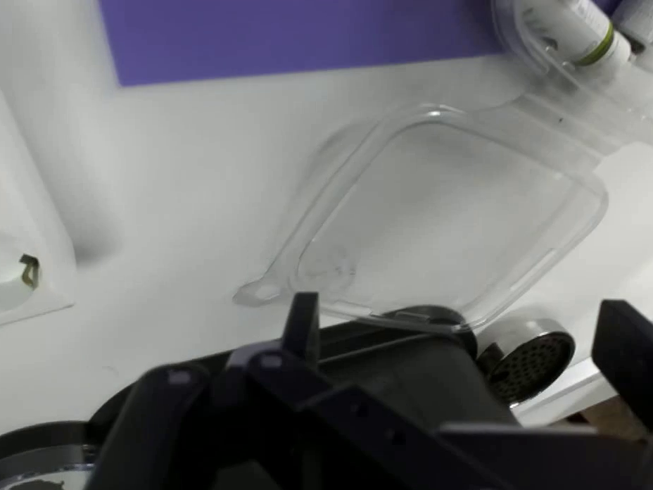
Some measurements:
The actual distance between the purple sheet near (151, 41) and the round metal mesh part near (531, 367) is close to 13.9 inches.
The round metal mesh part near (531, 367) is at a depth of 16.4 inches.
